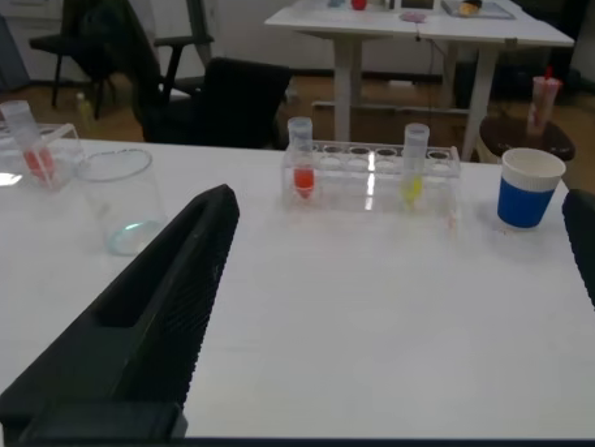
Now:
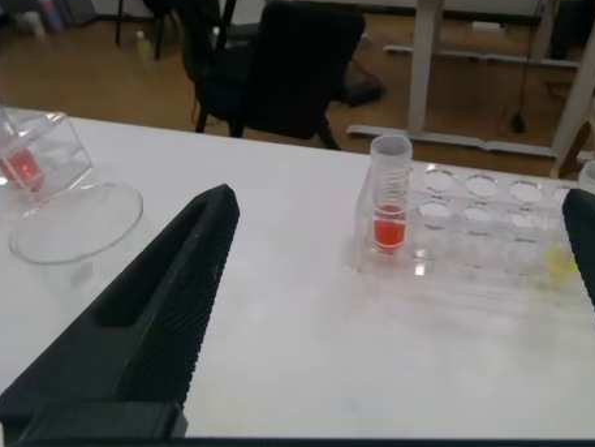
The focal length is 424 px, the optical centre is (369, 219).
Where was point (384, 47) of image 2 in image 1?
[312, 103]
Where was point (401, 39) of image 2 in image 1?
[326, 96]
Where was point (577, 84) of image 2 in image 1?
[469, 123]
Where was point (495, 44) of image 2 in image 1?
[409, 99]
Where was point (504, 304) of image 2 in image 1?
[378, 220]
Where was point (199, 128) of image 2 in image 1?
hidden
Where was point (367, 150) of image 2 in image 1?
hidden
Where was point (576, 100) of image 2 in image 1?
[469, 136]
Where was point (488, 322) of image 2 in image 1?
[368, 228]
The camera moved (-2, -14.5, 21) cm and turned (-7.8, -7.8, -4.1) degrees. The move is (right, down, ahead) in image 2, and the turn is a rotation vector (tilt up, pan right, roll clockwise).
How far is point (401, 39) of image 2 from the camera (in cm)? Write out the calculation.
Same point in image 1: (326, 96)
Lens distortion: small
With the camera's turn undone = (326, 96) rotated by (7.8, 7.8, 4.1) degrees = (395, 30)
Disparity in y = 30 - 39 = -9 px, too small to triangulate
Depth ≈ 269.4 cm
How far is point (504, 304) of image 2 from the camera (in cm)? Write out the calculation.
Same point in image 1: (378, 220)
Lens distortion: small
With the camera's turn undone = (378, 220) rotated by (7.8, 7.8, 4.1) degrees = (439, 164)
Disparity in y = 164 - 304 = -140 px
Pixels from centre = 164 - 219 = -55 px
Depth = (focal length × move down - pixels from centre × move ahead) / disparity = (424 × (-14.5) - (-55) × 21) / (-140) = (-6148 - (-1155)) / (-140) = -4993 / (-140) = 35.7 cm
